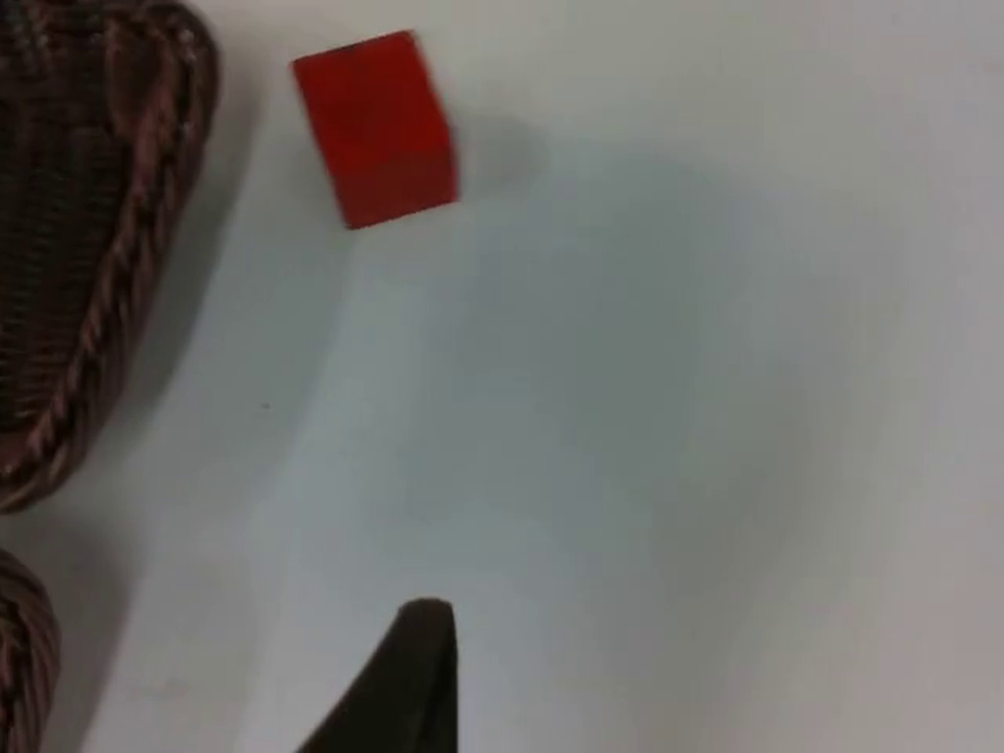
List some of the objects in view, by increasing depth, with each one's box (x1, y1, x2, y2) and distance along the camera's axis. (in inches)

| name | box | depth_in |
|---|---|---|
| red block | [293, 31, 458, 229] | 13.7 |
| brown wicker basket | [0, 0, 218, 511] | 14.7 |

